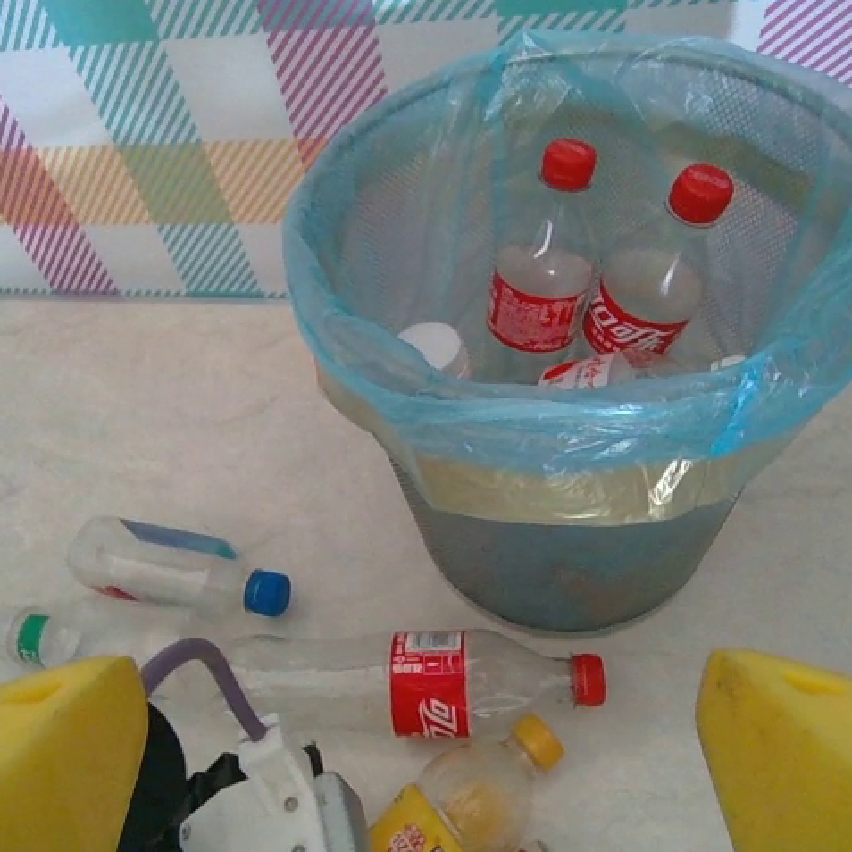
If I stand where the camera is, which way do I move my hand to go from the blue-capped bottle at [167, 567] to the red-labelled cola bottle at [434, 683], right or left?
right

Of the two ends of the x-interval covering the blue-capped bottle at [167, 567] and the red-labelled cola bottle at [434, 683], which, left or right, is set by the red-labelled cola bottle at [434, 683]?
right

